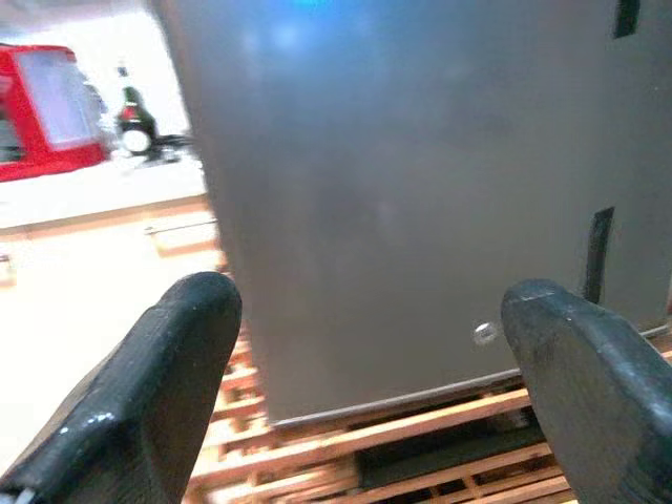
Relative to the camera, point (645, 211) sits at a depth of 322 mm.
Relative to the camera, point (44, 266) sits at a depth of 799 mm.
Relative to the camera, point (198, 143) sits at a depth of 250 mm.
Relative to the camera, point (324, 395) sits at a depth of 347 mm.
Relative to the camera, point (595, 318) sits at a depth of 73 mm.
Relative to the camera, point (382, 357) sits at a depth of 337 mm.
